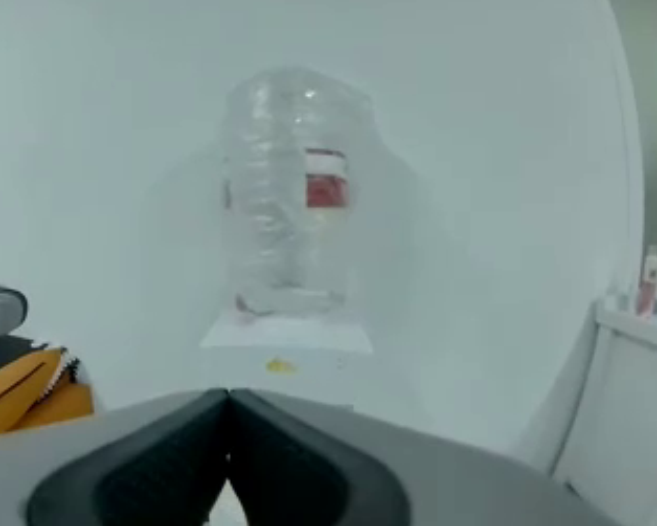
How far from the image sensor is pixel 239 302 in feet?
1.955

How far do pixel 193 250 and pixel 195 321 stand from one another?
19.3 cm

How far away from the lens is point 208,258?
759 mm

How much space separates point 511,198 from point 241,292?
0.741 meters

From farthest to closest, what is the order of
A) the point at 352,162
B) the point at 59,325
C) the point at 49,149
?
the point at 59,325
the point at 49,149
the point at 352,162

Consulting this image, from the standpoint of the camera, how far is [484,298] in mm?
868

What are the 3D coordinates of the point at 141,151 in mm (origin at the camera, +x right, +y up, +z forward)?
(-484, 298, 702)

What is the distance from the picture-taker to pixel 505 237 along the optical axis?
85.1cm

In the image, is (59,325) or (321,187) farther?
(59,325)

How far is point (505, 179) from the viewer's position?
829mm

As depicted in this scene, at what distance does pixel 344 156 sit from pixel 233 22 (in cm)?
53.3

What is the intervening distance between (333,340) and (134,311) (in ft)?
1.879

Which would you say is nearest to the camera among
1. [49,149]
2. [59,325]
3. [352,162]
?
[352,162]

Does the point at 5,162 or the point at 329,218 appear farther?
the point at 5,162

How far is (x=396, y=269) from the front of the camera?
829 mm

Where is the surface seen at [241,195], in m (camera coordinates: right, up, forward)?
(-0.153, 0.121, 0.545)

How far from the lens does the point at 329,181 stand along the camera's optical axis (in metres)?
0.543

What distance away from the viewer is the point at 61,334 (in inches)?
29.19

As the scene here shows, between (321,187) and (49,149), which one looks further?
(49,149)

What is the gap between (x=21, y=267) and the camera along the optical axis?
2.275 ft

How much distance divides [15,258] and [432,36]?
1.422 meters

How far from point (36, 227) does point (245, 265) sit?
2.419ft

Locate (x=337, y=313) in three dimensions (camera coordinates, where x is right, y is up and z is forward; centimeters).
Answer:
(2.0, -9.9, 63.9)
